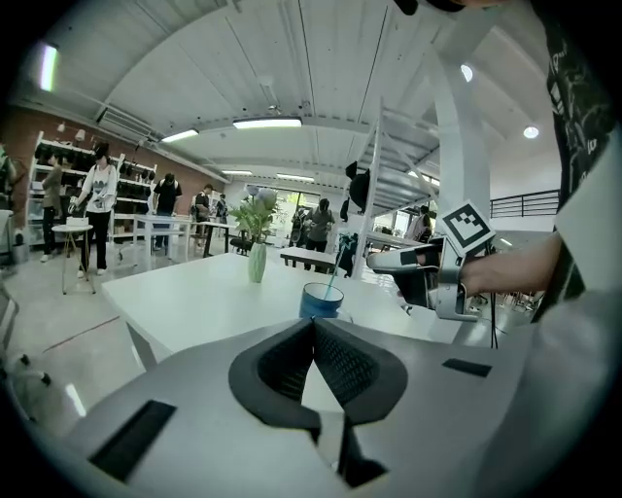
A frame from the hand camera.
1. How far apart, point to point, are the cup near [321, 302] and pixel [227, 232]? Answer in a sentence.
That's roughly 3.44 meters.
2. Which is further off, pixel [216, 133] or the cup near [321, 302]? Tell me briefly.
Probably pixel [216, 133].
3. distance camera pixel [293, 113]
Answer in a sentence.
I'd estimate 2.19 meters.
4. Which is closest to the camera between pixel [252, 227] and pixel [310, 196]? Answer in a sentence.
Pixel [252, 227] is nearer.
